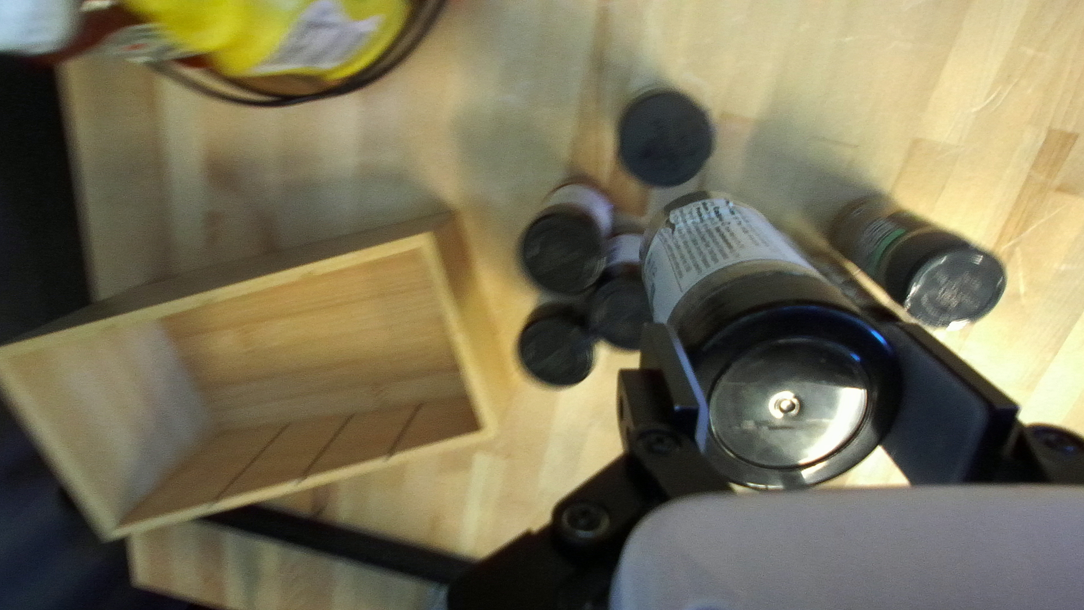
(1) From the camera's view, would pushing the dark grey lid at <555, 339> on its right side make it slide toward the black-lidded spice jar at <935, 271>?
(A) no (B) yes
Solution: A
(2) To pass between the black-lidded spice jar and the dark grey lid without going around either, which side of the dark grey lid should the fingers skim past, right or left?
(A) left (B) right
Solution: B
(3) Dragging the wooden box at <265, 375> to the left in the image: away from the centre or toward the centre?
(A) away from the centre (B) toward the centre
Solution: A
